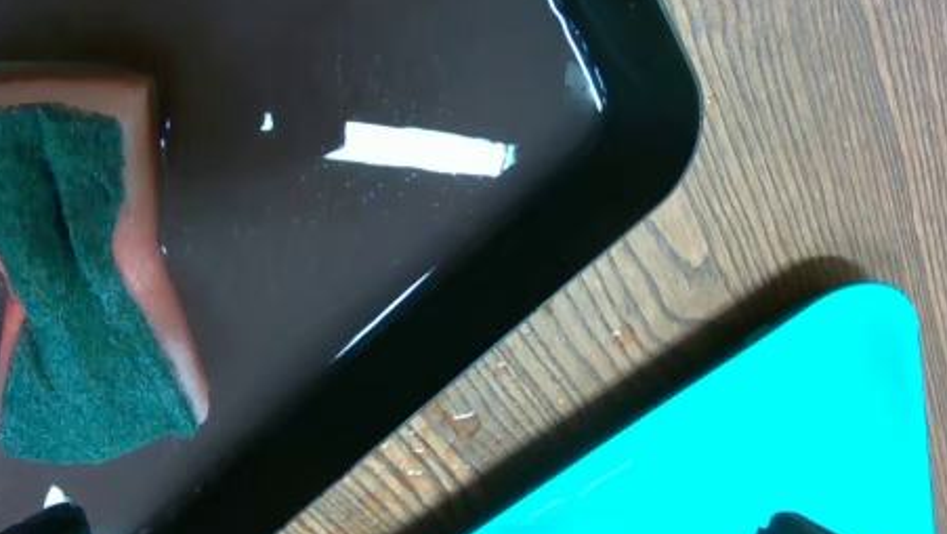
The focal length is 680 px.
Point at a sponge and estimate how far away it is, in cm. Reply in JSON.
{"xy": [32, 169], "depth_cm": 14.1}
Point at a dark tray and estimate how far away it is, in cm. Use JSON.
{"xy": [475, 28], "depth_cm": 18.8}
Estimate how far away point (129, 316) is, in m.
0.164
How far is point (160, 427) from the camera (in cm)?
18.0
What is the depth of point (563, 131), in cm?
20.9
